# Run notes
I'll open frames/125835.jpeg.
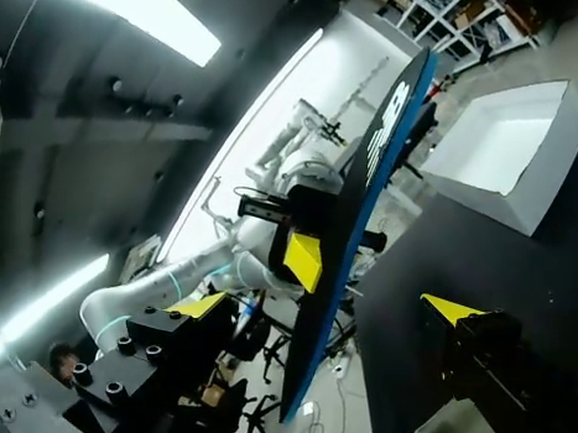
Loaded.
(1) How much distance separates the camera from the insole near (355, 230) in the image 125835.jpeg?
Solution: 0.11 m
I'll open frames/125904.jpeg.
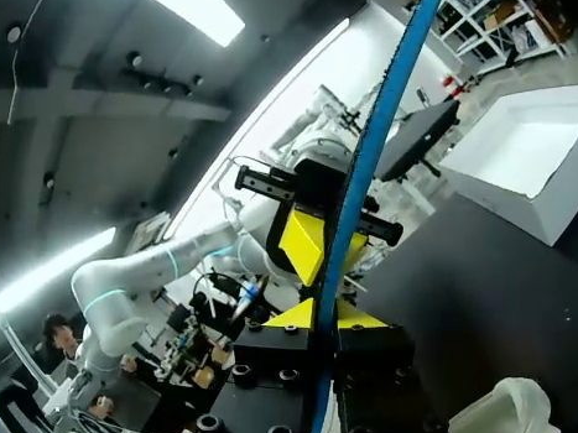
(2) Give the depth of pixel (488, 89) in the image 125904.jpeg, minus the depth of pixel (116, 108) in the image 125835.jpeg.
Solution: 0.45 m
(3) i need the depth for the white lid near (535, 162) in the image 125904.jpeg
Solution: 0.35 m
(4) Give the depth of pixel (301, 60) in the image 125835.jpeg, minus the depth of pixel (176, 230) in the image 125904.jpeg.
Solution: -1.20 m
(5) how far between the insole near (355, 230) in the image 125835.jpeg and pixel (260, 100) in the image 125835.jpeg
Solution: 4.79 m
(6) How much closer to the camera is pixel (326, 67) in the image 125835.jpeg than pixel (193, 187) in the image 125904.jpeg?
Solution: 0.98 m
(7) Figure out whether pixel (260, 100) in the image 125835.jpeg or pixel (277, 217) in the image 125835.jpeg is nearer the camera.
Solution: pixel (277, 217) in the image 125835.jpeg
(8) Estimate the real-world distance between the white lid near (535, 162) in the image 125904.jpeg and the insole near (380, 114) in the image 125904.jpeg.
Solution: 0.56 m
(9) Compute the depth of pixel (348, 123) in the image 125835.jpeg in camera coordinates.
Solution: 3.92 m
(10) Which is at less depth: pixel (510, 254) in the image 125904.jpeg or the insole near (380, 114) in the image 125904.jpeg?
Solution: the insole near (380, 114) in the image 125904.jpeg
